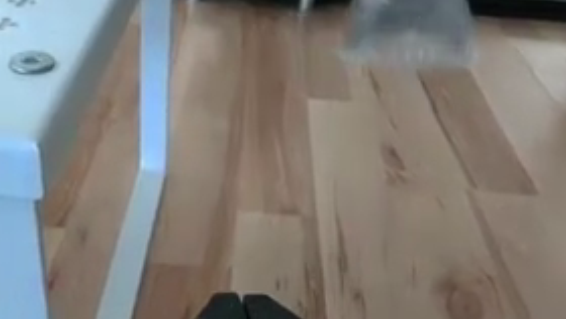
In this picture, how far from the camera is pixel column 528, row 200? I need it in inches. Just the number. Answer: 15.8
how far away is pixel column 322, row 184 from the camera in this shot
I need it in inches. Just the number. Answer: 15.2
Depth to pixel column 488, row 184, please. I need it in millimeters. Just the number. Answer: 410
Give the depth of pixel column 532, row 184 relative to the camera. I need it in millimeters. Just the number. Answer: 416
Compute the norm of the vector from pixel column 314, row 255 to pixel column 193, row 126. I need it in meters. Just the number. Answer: 0.140
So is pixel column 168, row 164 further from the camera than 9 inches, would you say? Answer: Yes
